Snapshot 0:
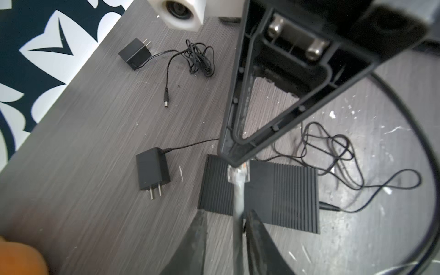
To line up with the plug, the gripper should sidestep left.
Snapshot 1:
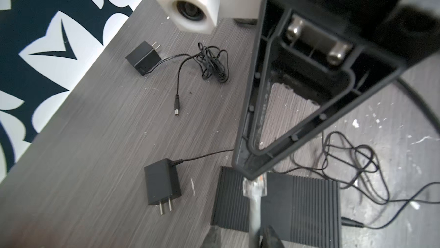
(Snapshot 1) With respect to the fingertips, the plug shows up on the left side of the frame.
